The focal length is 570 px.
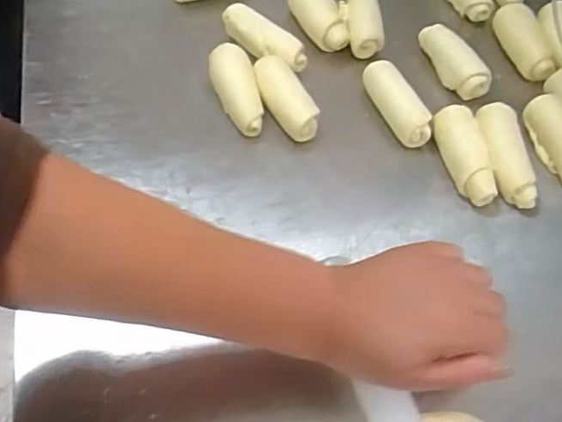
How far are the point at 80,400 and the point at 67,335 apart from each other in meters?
0.177

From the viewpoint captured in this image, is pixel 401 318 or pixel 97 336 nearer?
pixel 401 318

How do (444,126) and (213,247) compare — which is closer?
(213,247)

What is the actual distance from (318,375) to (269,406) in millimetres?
39

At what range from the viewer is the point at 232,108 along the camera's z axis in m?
0.502

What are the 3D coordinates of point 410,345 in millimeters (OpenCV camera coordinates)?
(73, 75, 317)

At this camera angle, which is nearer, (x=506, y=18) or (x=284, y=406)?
(x=284, y=406)

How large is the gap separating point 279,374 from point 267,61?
0.955 ft

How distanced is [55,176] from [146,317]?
0.296 feet

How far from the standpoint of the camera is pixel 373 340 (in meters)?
0.318

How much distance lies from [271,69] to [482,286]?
0.936 feet

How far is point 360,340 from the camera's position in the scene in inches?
12.54

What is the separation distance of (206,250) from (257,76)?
26.3 cm

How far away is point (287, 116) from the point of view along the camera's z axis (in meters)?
0.481

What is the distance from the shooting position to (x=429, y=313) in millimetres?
315

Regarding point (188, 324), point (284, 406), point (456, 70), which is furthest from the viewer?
point (456, 70)

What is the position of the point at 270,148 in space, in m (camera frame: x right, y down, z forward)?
(-0.010, -0.056, 0.507)

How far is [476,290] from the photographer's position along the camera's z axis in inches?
13.42

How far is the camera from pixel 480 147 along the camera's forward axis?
0.477m

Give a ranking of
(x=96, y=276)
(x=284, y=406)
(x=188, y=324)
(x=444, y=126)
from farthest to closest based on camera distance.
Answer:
1. (x=444, y=126)
2. (x=284, y=406)
3. (x=188, y=324)
4. (x=96, y=276)

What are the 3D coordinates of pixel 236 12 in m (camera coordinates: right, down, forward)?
(-0.043, -0.194, 0.554)

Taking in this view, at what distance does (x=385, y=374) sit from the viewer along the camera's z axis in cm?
32.1

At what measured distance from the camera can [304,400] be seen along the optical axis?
374mm
